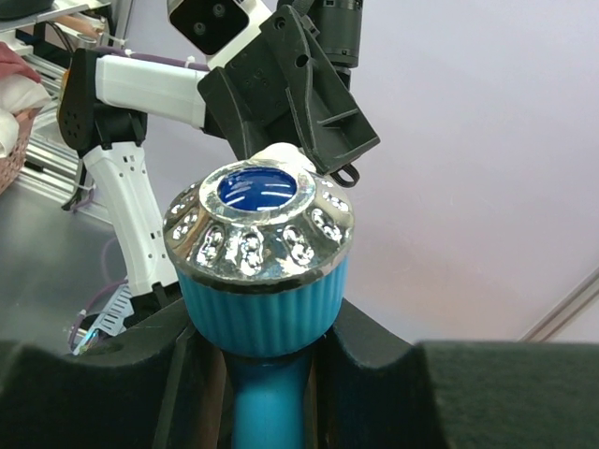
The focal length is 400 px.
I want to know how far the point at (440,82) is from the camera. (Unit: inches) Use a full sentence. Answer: The distance from the camera to the point at (440,82) is 26.5 in.
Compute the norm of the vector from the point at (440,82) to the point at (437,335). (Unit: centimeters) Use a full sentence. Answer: Measured in 3D, the distance from the point at (440,82) to the point at (437,335) is 56.5 cm.
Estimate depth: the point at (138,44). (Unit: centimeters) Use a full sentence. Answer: Seen from the camera, the point at (138,44) lies at a depth of 65.3 cm.
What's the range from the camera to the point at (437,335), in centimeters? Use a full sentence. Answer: The depth of the point at (437,335) is 94.0 cm.
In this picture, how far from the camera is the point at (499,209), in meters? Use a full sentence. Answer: The point at (499,209) lies at roughly 0.780 m from the camera.
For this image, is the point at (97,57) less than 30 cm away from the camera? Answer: no
